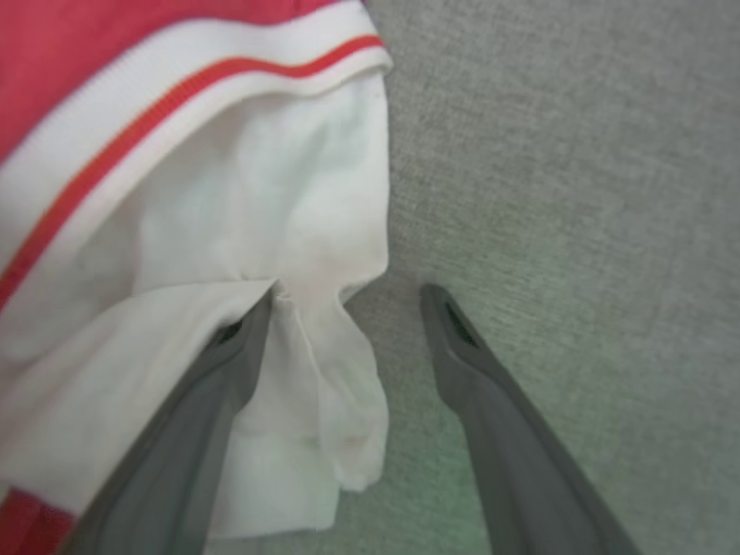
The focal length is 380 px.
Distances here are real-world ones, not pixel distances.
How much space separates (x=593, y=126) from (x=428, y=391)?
0.080 metres

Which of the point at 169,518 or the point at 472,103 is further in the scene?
the point at 472,103

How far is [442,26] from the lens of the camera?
9.4cm

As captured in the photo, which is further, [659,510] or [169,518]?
[659,510]

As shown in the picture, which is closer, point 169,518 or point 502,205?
point 169,518

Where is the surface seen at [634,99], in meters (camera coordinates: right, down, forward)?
(0.068, -0.046, 0.100)

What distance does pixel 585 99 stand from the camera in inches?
3.86

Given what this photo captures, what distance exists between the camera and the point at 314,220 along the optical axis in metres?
0.094

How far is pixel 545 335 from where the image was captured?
10.1cm

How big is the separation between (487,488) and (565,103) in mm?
91

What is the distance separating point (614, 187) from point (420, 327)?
62 mm

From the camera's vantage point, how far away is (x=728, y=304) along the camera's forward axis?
0.349 feet

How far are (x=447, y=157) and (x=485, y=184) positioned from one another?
0.46 inches

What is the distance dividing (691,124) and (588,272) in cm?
4.8

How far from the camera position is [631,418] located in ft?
0.349

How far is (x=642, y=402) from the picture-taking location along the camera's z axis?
106 mm

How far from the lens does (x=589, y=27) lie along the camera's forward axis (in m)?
0.097

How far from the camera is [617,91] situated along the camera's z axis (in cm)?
9.9

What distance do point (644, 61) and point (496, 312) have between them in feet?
0.249

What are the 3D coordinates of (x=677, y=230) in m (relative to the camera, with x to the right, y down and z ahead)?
(0.081, -0.013, 0.103)

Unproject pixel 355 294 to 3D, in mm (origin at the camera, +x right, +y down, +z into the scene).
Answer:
(-4, 4, 96)
